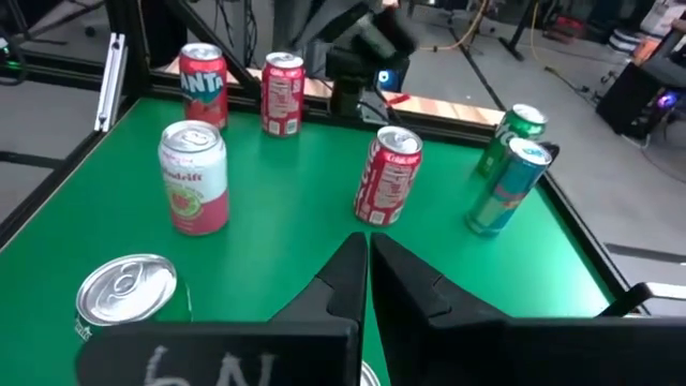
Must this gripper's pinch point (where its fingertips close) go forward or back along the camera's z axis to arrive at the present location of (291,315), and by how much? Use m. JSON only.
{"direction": "back", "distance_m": 0.050}

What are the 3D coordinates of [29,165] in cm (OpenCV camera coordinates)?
(-137.8, -10.9, 152.9)

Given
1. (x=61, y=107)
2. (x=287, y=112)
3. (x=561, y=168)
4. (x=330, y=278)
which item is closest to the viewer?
(x=330, y=278)

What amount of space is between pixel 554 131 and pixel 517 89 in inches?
27.51

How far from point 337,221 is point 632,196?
2.56m

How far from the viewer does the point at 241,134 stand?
0.57m

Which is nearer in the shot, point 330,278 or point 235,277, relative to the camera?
point 330,278

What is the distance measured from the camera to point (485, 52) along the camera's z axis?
153.82 inches

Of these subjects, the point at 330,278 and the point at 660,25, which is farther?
the point at 660,25

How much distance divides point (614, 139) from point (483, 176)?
9.735 ft

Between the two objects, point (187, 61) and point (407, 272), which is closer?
point (407, 272)

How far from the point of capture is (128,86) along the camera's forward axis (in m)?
0.59

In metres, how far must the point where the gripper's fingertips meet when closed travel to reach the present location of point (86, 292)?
0.20

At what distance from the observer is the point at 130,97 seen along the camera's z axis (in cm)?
59.4

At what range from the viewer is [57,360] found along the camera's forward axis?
0.947 ft

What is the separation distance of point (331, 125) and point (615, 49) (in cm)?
559.4

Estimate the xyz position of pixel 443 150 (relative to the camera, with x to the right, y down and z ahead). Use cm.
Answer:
(19.0, -7.4, 64.8)

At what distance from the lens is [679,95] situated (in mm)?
2618

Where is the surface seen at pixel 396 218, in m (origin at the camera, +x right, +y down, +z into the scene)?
(0.074, 0.037, 0.468)

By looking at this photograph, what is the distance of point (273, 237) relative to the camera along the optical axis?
0.43 meters

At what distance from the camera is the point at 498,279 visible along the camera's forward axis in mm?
442

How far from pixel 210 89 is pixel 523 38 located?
4.91 m

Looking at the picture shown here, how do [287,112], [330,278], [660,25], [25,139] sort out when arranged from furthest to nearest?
[660,25] → [25,139] → [287,112] → [330,278]

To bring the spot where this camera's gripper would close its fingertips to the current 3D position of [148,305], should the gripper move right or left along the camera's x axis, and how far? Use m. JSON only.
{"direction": "left", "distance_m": 0.130}

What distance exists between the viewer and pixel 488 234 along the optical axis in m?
0.49

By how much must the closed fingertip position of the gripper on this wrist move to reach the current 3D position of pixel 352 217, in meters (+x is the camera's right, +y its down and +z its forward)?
(0.005, 0.018, 0.367)
